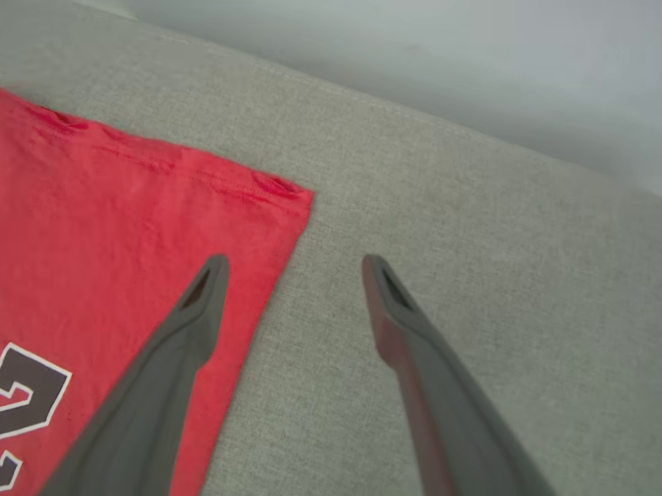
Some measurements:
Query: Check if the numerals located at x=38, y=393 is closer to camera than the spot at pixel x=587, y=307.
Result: Yes
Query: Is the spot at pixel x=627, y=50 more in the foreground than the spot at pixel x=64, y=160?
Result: No
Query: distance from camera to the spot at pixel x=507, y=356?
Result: 21.0 cm
